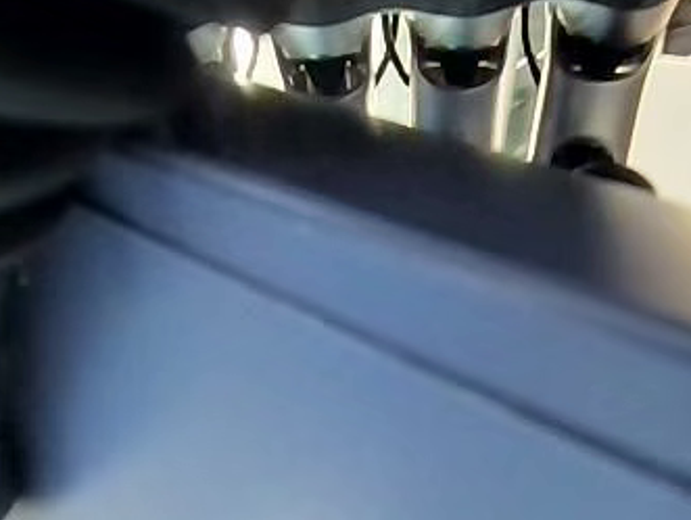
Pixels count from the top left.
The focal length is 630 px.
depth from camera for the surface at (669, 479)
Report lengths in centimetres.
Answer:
About 4.5 centimetres
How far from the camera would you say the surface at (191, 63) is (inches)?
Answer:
About 2.6 inches
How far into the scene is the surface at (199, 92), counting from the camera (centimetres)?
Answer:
About 7.5 centimetres
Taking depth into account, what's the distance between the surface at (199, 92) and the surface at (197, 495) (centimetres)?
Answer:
About 4.5 centimetres
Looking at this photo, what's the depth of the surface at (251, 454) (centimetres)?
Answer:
About 6.3 centimetres
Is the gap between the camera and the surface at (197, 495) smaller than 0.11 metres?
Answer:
Yep
